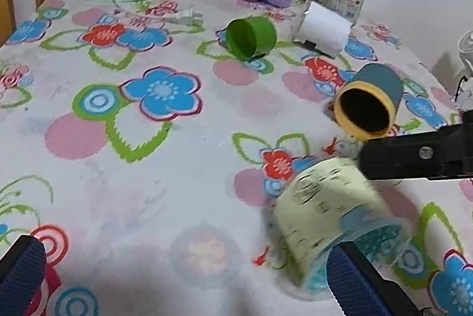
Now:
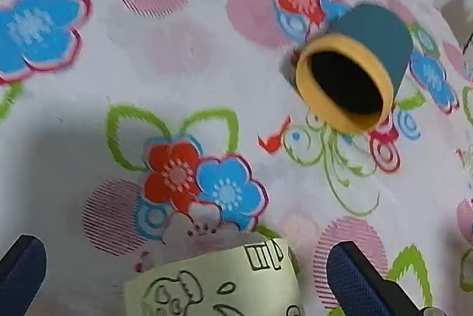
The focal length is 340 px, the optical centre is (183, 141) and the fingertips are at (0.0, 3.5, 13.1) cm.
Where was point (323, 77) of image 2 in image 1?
[350, 111]
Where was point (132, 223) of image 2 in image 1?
[263, 190]
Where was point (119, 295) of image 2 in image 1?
[265, 228]
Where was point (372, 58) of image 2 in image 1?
[379, 90]
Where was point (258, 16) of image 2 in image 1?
[302, 84]
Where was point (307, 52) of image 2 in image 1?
[339, 95]
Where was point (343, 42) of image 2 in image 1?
[359, 84]
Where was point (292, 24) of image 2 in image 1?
[324, 87]
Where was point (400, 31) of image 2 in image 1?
[393, 77]
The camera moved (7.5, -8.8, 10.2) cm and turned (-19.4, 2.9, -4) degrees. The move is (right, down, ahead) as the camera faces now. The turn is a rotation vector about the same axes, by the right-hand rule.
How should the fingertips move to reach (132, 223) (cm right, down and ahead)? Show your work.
Match in image 1: (263, 190)
Lens distortion: small
Without the rotation = (263, 190) rotated by (19.4, -2.9, 4) degrees = (246, 79)
Disparity in y = 79 - 223 = -144 px
Pixels from centre = 79 - 141 = -62 px
Depth = (focal length * move down - pixels from centre * move ahead) / disparity = (340 * (-8.8) - (-62) * 10.2) / (-144) = (-2992 - (-632.4)) / (-144) = -2359.6 / (-144) = 16.4 cm
Right of the camera ~ -2.6 cm
Down from the camera ~ 4.1 cm
From the fingertips = (right, down, depth) - fingertips = (-2.6, 4.1, 16.4) - (0.0, 3.5, 13.1) = (-2.6, 0.6, 3.3) cm
Is that point where the fingertips would close? no
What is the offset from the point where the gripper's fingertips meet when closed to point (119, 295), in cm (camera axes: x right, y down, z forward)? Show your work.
Match in image 1: (265, 228)
Lens distortion: large, but it has little effect on this depth
Without the rotation = (265, 228) rotated by (19.4, -2.9, 4) degrees = (243, 115)
Disparity in y = 115 - 295 = -180 px
Pixels from centre = 115 - 141 = -26 px
Depth = (focal length * move down - pixels from centre * move ahead) / disparity = (340 * (-8.8) - (-26) * 10.2) / (-180) = (-2992 - (-265.2)) / (-180) = -2726.8 / (-180) = 15.1 cm
Right of the camera ~ -3.1 cm
Down from the camera ~ 7.4 cm
From the fingertips = (right, down, depth) - fingertips = (-3.1, 7.4, 15.1) - (0.0, 3.5, 13.1) = (-3.1, 3.9, 2.0) cm
Is that point where the fingertips would close? no
